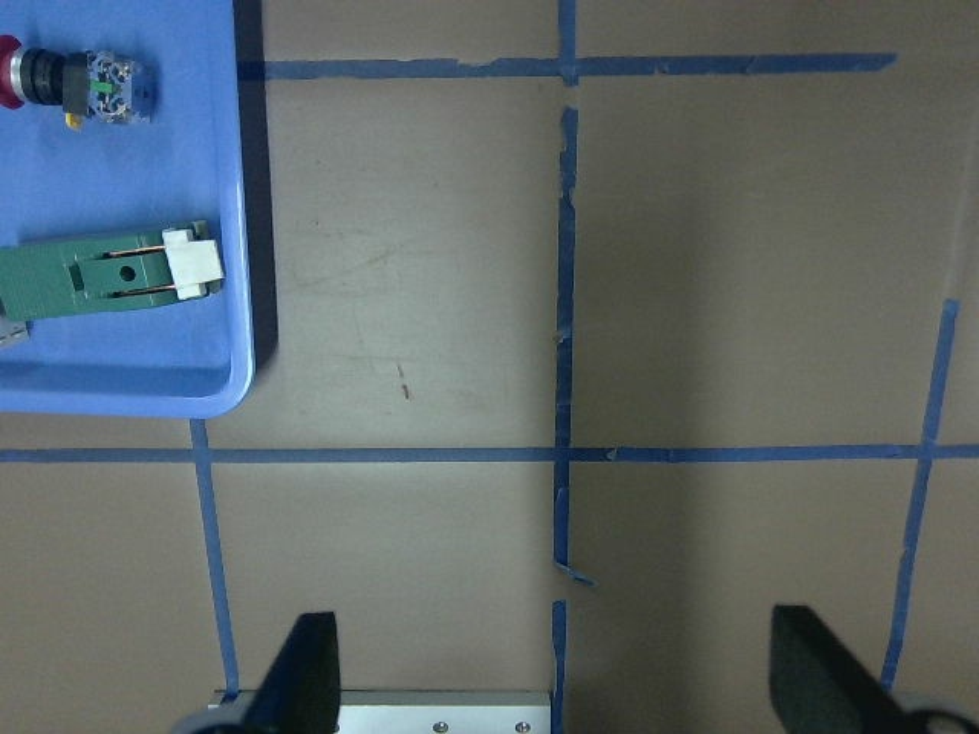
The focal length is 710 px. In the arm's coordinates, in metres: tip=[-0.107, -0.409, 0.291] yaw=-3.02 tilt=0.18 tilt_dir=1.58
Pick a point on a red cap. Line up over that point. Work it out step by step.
Red cap: at (8, 45)
Spot straight below the gripper: (521, 328)
Offset right in the picture ≈ -0.280 m
Offset up in the picture ≈ 0.167 m
Picture right, in the arm's axes = (cos(yaw), sin(yaw)) = (cos(-3.02), sin(-3.02)) = (-0.993, -0.121)
Picture up, in the arm's axes = (-sin(yaw), cos(yaw)) = (0.121, -0.993)
Move = offset right × picture right + offset up × picture up = -0.280 × (-0.993, -0.121) + 0.167 × (0.121, -0.993) = (0.298, -0.132) m
New position = tip + move = (-0.107, -0.409) + (0.298, -0.132) = (0.191, -0.541) m
Length of the move = √(0.298² + (-0.132)²) = 0.326 m
Lined up already (within 0.02 m)? 0.326 ≥ 0.02, so no
